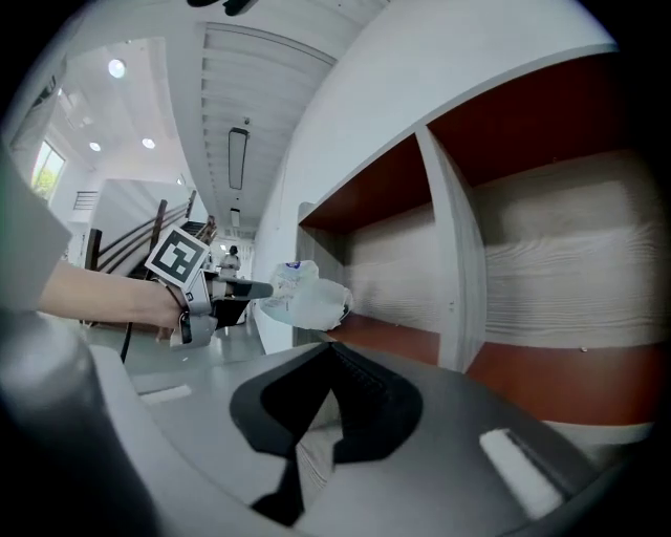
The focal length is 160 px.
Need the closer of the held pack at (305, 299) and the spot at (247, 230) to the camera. the held pack at (305, 299)
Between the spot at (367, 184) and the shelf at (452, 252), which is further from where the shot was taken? the spot at (367, 184)
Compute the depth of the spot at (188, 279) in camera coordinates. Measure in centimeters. 15.5 centimeters
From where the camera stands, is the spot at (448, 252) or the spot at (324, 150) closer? the spot at (448, 252)
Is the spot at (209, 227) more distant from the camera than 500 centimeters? no
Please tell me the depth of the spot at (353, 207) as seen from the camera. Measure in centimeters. 26.4 centimeters
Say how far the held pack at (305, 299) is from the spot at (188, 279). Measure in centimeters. 17.1 centimeters
